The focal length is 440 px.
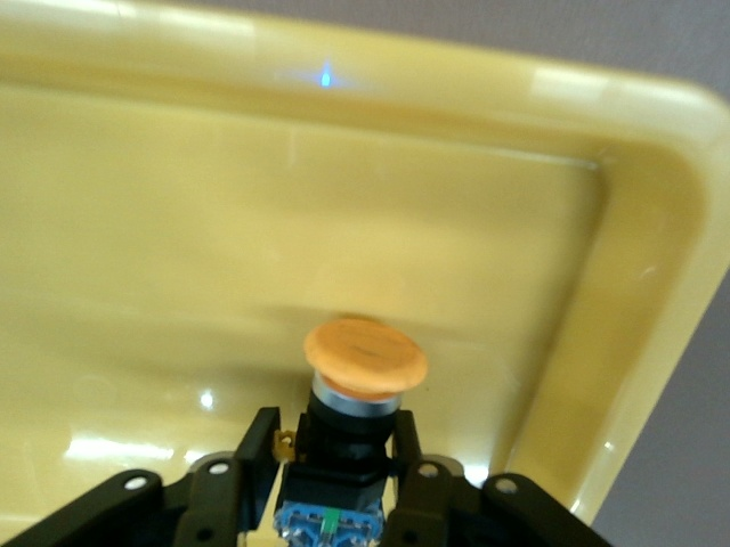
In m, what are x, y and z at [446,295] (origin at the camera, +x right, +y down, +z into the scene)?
(0.027, 0.007, 0.155)

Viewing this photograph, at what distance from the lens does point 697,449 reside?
0.190 meters

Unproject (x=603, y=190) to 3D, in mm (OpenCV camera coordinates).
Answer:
(75, -27, 140)

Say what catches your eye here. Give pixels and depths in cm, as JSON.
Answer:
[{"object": "yellow-capped button", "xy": [363, 359], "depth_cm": 13.3}]

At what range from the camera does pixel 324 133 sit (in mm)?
129

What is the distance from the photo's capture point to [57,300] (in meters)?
0.149

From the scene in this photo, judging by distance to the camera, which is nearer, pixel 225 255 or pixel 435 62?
pixel 435 62

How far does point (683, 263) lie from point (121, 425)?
0.203 metres

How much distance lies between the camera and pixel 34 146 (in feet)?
0.416

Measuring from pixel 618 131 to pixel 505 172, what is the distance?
3.4cm

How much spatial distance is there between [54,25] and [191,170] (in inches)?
1.80

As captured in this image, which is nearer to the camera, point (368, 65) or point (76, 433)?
point (368, 65)

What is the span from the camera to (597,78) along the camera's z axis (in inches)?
4.01

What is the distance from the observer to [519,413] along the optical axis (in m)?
0.180

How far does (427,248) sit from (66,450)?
167mm

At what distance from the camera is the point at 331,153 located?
132 millimetres

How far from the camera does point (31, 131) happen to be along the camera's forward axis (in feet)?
0.410

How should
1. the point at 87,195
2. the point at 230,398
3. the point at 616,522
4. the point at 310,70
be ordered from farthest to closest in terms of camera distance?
the point at 616,522 > the point at 230,398 > the point at 87,195 > the point at 310,70
